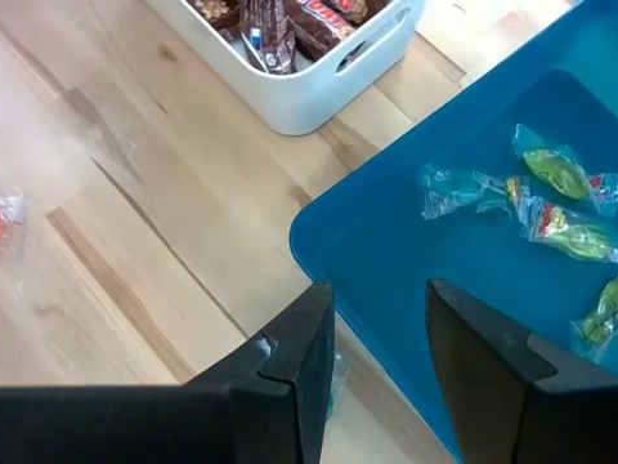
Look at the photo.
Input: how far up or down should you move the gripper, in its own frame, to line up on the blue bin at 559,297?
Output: Go 7.5 centimetres down.
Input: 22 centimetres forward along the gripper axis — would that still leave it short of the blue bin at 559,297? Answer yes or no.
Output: no
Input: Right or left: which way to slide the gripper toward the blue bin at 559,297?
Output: Hmm, right.
